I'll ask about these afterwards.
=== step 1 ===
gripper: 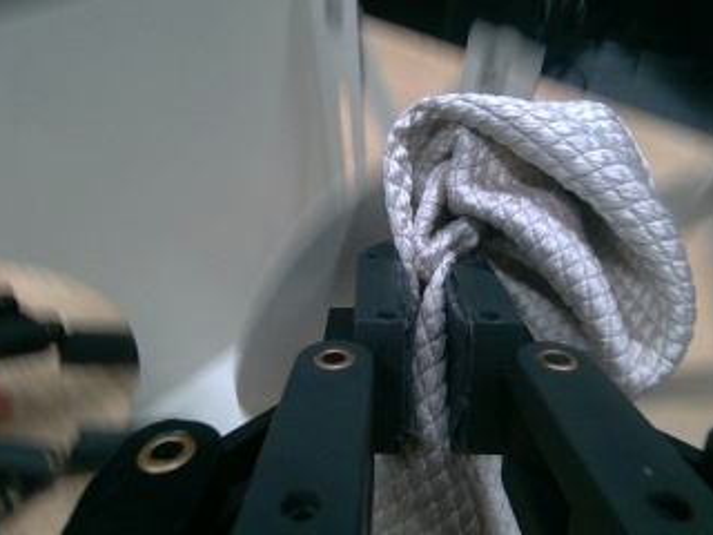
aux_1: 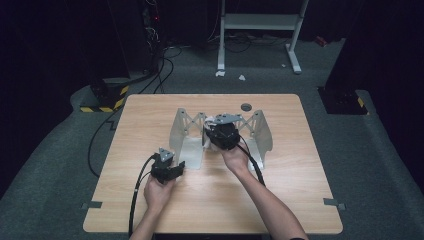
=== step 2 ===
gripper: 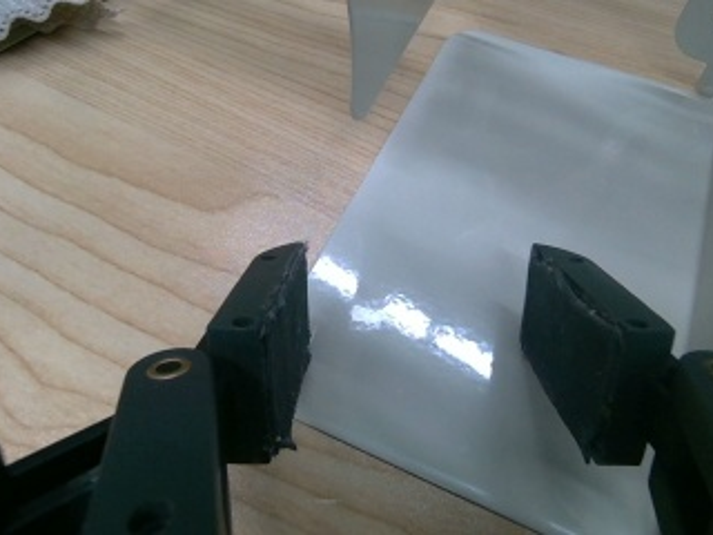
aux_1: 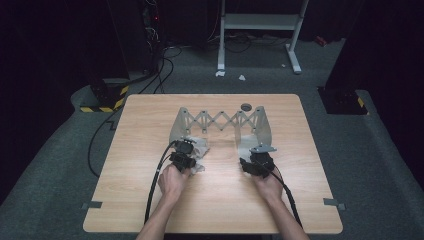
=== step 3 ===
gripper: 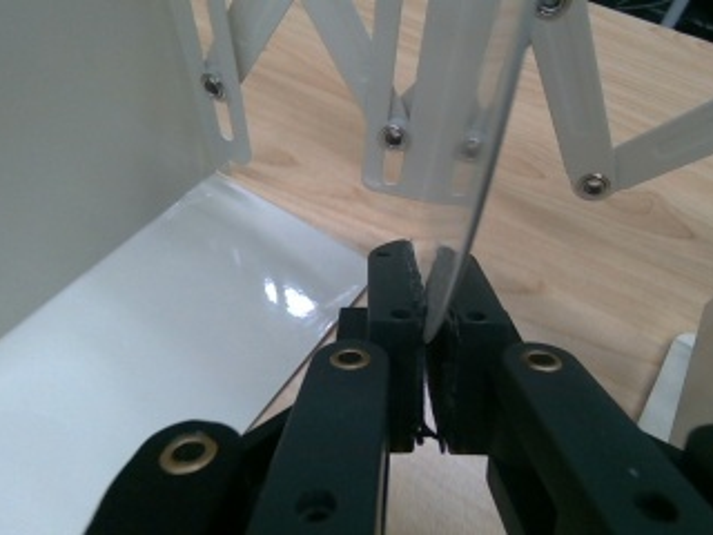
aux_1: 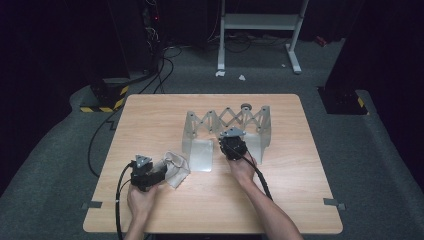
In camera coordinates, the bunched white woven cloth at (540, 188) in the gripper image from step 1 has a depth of 4 inches.
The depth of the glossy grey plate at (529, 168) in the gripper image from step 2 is 5 inches.
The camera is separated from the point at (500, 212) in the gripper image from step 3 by 8 inches.
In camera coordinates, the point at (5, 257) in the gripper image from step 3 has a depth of 6 inches.
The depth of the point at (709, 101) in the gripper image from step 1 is 57 inches.
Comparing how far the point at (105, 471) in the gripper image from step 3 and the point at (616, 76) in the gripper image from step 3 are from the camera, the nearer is the point at (105, 471) in the gripper image from step 3.
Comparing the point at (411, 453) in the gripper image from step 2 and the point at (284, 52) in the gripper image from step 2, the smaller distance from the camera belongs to the point at (411, 453) in the gripper image from step 2.
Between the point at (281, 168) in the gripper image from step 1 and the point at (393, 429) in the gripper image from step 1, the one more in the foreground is the point at (393, 429) in the gripper image from step 1.
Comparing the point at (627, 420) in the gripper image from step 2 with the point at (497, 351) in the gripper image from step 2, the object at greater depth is the point at (497, 351) in the gripper image from step 2.
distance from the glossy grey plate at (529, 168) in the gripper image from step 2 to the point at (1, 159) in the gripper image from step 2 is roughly 6 inches
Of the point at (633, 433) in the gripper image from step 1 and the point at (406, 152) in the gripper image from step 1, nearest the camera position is the point at (633, 433) in the gripper image from step 1.
